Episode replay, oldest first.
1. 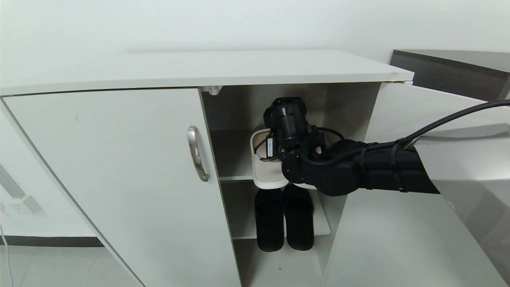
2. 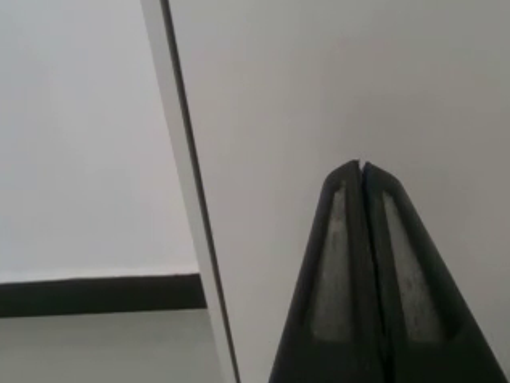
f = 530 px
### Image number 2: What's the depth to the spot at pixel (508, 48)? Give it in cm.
21.2 cm

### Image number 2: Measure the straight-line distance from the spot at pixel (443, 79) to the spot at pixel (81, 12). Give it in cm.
34.0 cm

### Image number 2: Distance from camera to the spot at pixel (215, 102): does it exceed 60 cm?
no

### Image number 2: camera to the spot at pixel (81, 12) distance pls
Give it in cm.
45.9 cm

